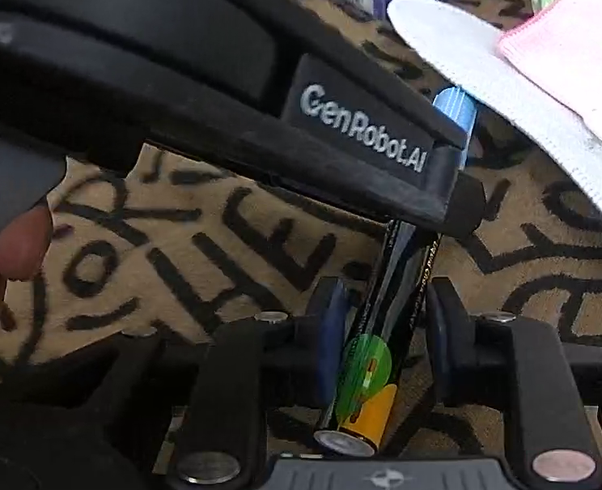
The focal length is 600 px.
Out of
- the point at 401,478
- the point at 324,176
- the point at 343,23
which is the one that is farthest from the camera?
the point at 343,23

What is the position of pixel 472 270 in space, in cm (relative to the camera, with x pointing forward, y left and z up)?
(19.2, -5.5, -0.9)

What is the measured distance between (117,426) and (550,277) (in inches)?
6.05

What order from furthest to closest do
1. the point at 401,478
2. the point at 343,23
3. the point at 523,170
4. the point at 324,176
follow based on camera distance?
the point at 343,23 → the point at 523,170 → the point at 324,176 → the point at 401,478

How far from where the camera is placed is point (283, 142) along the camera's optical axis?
0.077 meters

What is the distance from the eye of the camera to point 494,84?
21.3cm

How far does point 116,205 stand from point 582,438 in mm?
203

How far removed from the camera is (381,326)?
0.127m

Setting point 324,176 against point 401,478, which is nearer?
point 401,478

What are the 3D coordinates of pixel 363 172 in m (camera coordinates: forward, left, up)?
(0.090, -0.009, 0.011)

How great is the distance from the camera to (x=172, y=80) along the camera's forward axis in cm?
6.3

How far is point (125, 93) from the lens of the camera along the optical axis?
0.203ft

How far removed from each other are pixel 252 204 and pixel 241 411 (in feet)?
0.499

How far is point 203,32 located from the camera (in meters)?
0.063

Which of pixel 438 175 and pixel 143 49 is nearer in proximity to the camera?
pixel 143 49

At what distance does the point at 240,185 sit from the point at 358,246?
0.054 metres

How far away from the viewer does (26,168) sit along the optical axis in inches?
3.92

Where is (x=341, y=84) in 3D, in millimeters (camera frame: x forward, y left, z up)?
(80, -5, 22)

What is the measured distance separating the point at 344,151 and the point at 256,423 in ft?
0.129

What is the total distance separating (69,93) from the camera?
0.219ft

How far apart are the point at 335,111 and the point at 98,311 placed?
0.147 metres

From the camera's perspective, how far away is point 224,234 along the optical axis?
21.5 cm

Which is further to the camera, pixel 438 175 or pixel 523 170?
pixel 523 170
